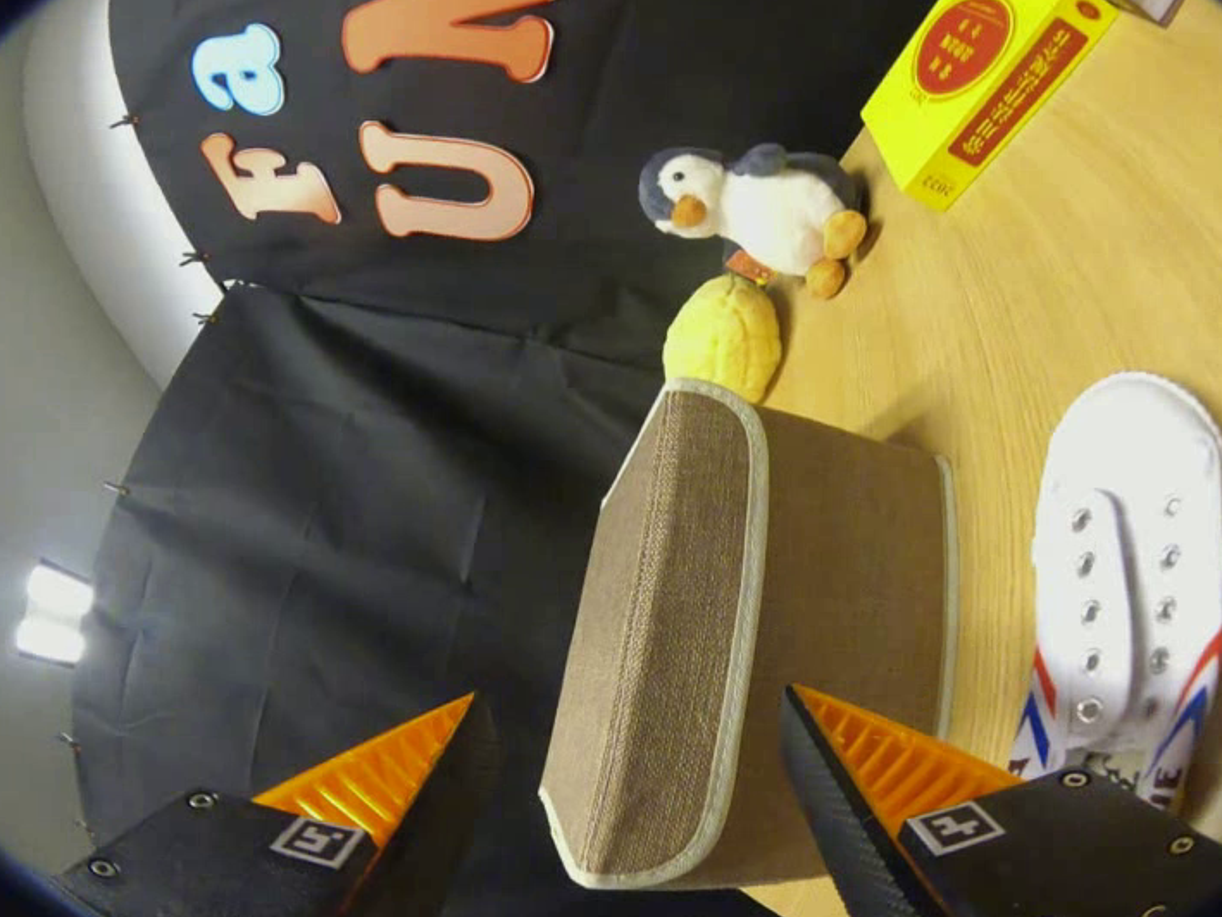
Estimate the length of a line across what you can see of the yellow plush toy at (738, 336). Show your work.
Real span ≈ 12.4 cm
Edge pixels: (675, 319), (783, 349)
Span in pixels = √((783 − 675)² + (349 − 319)²) = 112 px
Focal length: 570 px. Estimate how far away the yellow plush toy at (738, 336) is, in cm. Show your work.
Depth = focal length × real span / span in pixels = 570 × 12.4 / 112 = 63.1 cm
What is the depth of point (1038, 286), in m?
0.24
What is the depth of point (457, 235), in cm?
93.1
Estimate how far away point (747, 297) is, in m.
0.58
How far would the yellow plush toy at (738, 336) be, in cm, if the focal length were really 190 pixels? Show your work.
Depth = focal length × real span / span in pixels = 190 × 12.4 / 112 = 21.0 cm
